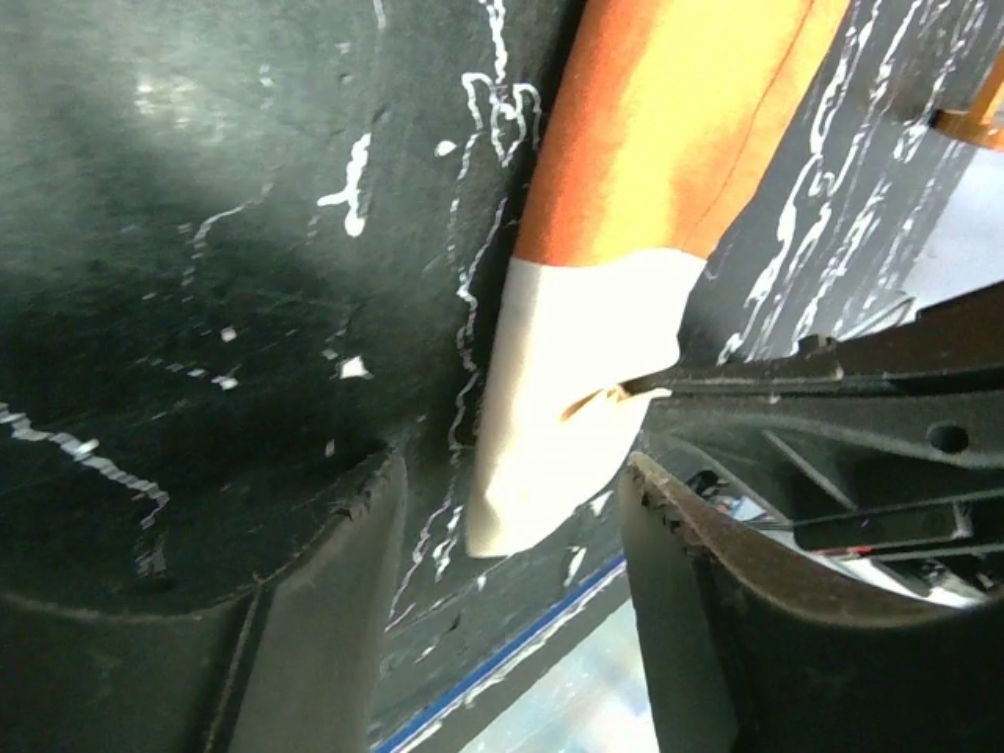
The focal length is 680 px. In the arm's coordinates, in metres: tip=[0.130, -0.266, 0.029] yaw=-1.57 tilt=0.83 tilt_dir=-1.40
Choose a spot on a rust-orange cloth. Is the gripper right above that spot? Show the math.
Rust-orange cloth: at (689, 69)
Spot straight below the gripper: (446, 419)
Offset right in the image ≈ 0.054 m
Offset up in the image ≈ 0.070 m
Image right, in the arm's axes = (cos(yaw), sin(yaw)) = (cos(-1.57), sin(-1.57)) = (0.001, -1.000)
Image up, in the arm's axes = (-sin(yaw), cos(yaw)) = (1.000, 0.001)
Move = offset right × image right + offset up × image up = 0.054 × (0.001, -1.000) + 0.070 × (1.000, 0.001) = (0.070, -0.054) m
New position = tip + move = (0.130, -0.266) + (0.070, -0.054) = (0.200, -0.320) m
Distance to move = √(0.070² + (-0.054)²) = 0.088 m
Lined up (within 0.02 m)? 0.088 ≥ 0.02, so no
